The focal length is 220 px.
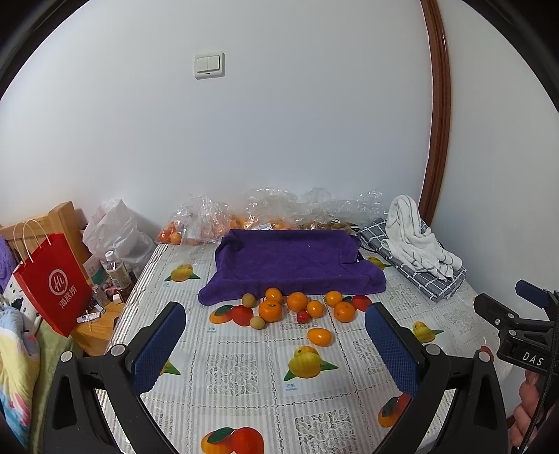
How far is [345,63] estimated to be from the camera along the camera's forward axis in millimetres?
461

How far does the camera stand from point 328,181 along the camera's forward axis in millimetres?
662

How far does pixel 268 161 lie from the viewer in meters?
0.62

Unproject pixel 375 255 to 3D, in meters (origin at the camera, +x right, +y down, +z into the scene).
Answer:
(0.279, 0.037, 0.562)

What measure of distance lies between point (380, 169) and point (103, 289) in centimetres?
107.4

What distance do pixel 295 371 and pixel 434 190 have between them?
79.4 cm

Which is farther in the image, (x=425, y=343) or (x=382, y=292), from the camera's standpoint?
(x=382, y=292)

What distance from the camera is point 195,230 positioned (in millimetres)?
565

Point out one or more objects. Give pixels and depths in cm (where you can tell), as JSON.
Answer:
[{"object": "purple towel-lined tray", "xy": [287, 258], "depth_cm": 53.5}, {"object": "red paper bag", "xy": [51, 283]}, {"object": "oval kumquat", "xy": [319, 336], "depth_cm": 32.1}, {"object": "grey checked cloth", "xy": [422, 282], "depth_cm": 41.8}, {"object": "small red fruit", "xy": [302, 317], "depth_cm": 36.3}]

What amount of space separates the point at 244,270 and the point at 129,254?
1.338 feet

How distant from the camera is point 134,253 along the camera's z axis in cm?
59.1

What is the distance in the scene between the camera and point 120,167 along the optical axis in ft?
1.85

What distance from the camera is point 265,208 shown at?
2.044 feet

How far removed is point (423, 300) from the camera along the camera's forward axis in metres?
0.40

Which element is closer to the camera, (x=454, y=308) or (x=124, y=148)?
(x=454, y=308)

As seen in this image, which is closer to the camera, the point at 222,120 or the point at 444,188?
the point at 222,120

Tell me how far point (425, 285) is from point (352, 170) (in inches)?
16.73

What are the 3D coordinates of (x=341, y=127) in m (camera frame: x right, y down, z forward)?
(0.201, -0.353, 0.575)
